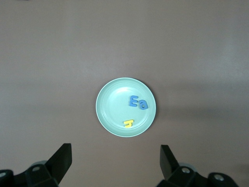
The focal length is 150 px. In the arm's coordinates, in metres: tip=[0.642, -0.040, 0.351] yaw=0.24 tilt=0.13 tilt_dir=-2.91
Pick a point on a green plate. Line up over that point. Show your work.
Green plate: pixel (110, 116)
Where the gripper would land: (136, 104)
Offset right in the picture ≈ -0.091 m
Offset up in the picture ≈ -0.044 m
Picture right, in the arm's axes = (cos(yaw), sin(yaw)) = (cos(0.24), sin(0.24)) = (0.971, 0.238)
Picture up, in the arm's axes = (-sin(yaw), cos(yaw)) = (-0.238, 0.971)
Move = offset right × picture right + offset up × picture up = -0.091 × (0.971, 0.238) + (-0.044) × (-0.238, 0.971) = (-0.078, -0.064) m
Target = tip + move = (0.642, -0.040) + (-0.078, -0.064) = (0.564, -0.104) m
Distance to move = √((-0.078)² + (-0.064)²) = 0.101 m
Lined up to begin with (within 0.02 m)? 0.101 ≥ 0.02, so no
